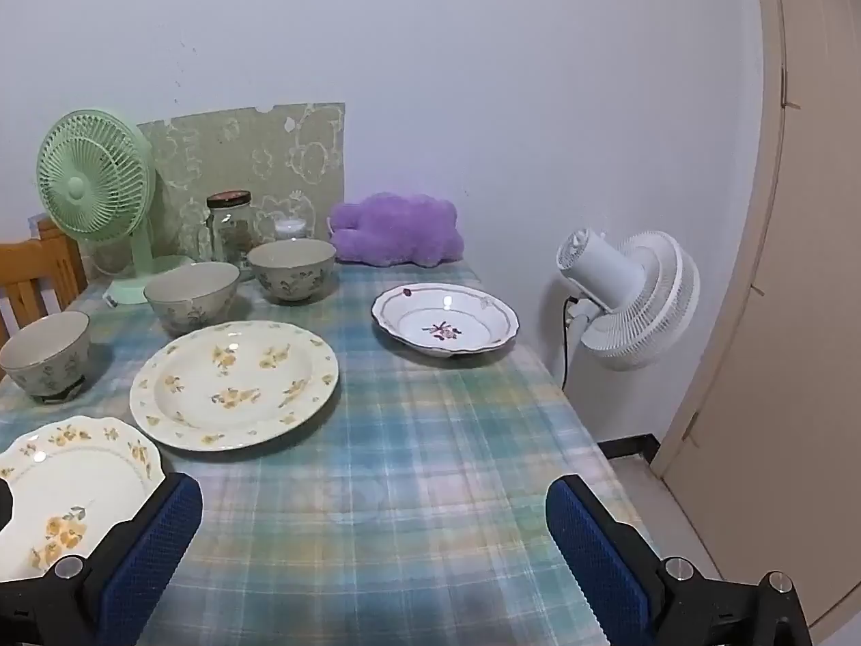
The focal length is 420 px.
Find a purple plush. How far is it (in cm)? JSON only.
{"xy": [385, 230], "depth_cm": 67.4}
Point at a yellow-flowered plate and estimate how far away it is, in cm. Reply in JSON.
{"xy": [233, 384], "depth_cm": 41.5}
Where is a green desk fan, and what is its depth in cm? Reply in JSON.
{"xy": [93, 172], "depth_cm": 43.7}
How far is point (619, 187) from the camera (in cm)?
73.7
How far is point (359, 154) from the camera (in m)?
0.681
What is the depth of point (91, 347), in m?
0.483
